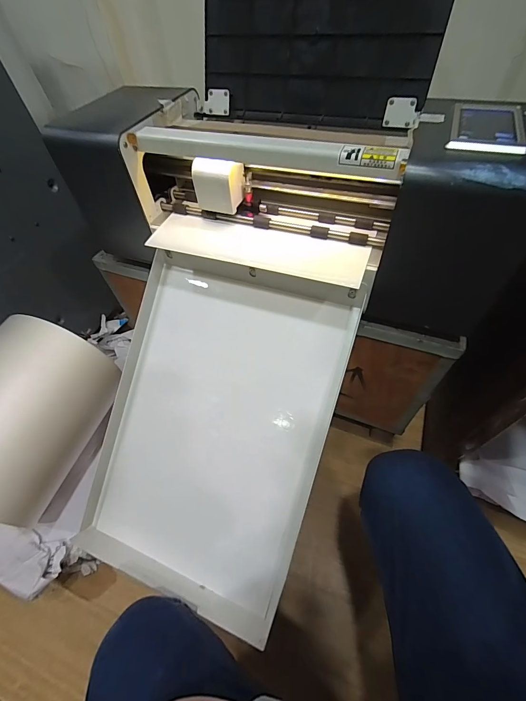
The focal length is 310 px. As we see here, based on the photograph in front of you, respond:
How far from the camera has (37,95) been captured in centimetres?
101.1

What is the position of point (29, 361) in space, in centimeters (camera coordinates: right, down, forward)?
(-44.3, 2.1, 59.7)

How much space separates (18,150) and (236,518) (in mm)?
869

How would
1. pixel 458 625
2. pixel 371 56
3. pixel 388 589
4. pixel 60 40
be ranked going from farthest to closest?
pixel 60 40 → pixel 371 56 → pixel 388 589 → pixel 458 625

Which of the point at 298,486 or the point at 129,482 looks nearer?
the point at 298,486

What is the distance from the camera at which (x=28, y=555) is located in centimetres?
60.7

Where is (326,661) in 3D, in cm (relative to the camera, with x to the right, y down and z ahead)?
(11.7, 57.5, 58.1)

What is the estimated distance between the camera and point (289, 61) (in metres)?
0.485

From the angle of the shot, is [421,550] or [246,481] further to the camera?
[246,481]

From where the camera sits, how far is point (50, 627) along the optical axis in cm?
63.8

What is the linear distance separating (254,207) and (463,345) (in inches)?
14.60

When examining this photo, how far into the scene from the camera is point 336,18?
442 millimetres

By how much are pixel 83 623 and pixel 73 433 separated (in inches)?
15.10

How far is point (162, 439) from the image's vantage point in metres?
0.559

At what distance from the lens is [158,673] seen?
34.4 centimetres

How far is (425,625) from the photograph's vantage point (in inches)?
13.86

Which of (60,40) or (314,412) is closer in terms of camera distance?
(314,412)

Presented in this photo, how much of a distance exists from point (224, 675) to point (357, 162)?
611 millimetres

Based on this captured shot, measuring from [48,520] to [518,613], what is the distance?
2.587ft

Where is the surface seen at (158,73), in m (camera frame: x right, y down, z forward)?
(-0.285, -0.756, 0.860)

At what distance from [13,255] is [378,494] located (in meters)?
0.890

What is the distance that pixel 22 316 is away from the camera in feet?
2.091

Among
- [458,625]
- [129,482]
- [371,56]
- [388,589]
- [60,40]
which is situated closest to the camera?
[458,625]
